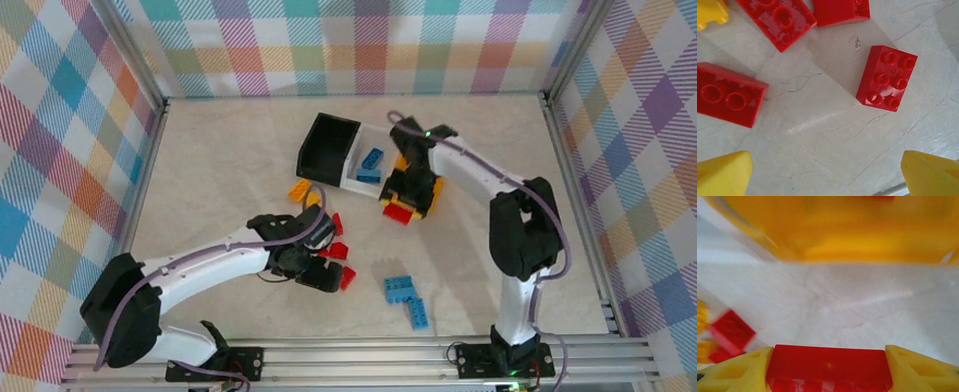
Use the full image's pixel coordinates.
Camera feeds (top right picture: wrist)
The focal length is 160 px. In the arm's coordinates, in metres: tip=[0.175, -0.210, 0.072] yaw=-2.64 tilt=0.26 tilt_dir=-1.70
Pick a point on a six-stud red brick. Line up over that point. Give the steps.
Six-stud red brick: at (887, 78)
Spot straight below the gripper: (816, 121)
Gap right in the picture ≈ 0.052 m
Gap up in the picture ≈ 0.042 m
Picture right, in the arm's axes = (cos(yaw), sin(yaw)) = (cos(-2.64), sin(-2.64)) = (-0.877, -0.481)
Picture up, in the arm's axes = (-sin(yaw), cos(yaw)) = (0.481, -0.877)
Move = gap right × picture right + gap up × picture up = 0.052 × (-0.877, -0.481) + 0.042 × (0.481, -0.877) = (-0.025, -0.062) m
Target = tip + move = (0.175, -0.210) + (-0.025, -0.062) = (0.150, -0.272) m
Distance to move = √((-0.025)² + (-0.062)²) = 0.067 m
Lined up before the move (within 0.02 m)? 0.067 ≥ 0.02, so no
